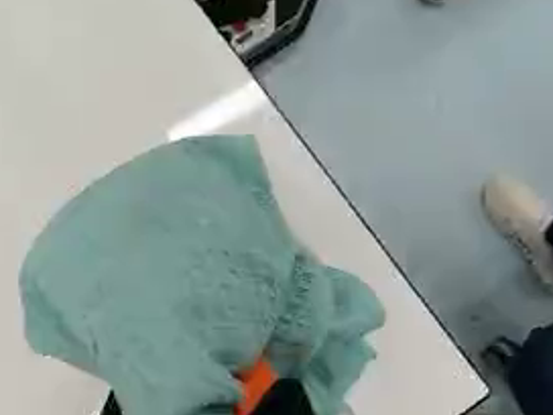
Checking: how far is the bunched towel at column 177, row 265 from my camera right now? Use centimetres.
About 11.9 cm
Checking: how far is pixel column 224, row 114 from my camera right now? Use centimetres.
About 37.5 cm
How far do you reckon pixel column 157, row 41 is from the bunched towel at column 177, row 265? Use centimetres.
About 31.0 cm
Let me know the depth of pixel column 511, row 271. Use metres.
About 1.227 m
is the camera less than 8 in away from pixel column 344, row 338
Yes
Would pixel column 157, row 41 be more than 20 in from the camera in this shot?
No
